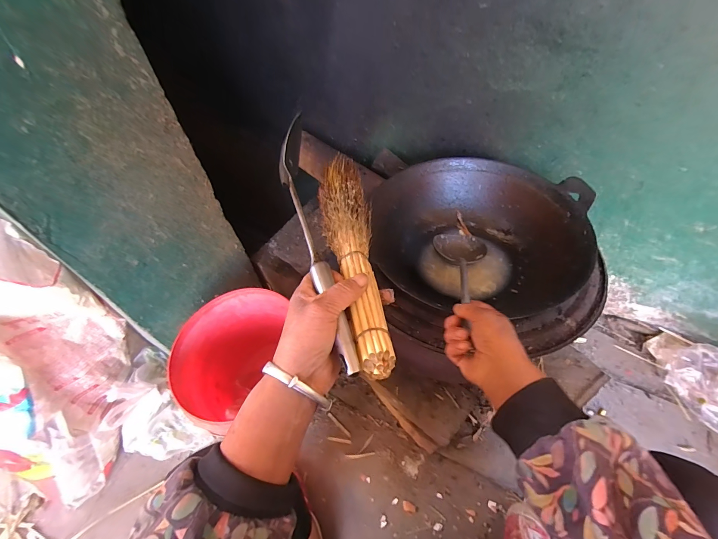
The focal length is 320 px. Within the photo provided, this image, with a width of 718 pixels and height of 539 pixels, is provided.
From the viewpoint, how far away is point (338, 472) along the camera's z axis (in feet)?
2.242

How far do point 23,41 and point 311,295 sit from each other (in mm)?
410

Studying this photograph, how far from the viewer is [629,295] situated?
2.605 ft

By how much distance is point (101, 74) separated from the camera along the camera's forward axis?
407mm

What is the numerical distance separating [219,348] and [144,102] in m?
0.476

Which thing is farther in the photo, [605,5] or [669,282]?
[669,282]

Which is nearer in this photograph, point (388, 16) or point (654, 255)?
point (388, 16)

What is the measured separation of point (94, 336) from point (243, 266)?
0.331 meters

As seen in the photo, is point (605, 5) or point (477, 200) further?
point (477, 200)

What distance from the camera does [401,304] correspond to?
51.3cm

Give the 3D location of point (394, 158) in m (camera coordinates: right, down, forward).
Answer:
(0.090, -0.278, 0.793)

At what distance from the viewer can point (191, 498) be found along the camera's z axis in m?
0.222

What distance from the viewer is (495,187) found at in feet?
2.237

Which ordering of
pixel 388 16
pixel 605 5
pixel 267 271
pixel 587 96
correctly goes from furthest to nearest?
pixel 267 271
pixel 388 16
pixel 587 96
pixel 605 5

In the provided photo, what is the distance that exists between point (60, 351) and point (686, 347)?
1366mm

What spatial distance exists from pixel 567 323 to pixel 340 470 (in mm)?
540

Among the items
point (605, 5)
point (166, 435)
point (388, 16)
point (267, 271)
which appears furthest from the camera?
point (267, 271)

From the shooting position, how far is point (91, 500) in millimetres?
701

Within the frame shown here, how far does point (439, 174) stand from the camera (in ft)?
2.289

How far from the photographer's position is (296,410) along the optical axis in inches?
10.38

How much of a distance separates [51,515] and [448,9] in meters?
1.278

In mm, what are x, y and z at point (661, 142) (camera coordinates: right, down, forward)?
(523, -219, 549)

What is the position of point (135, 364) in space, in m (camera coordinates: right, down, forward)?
(-0.528, 0.226, 0.752)
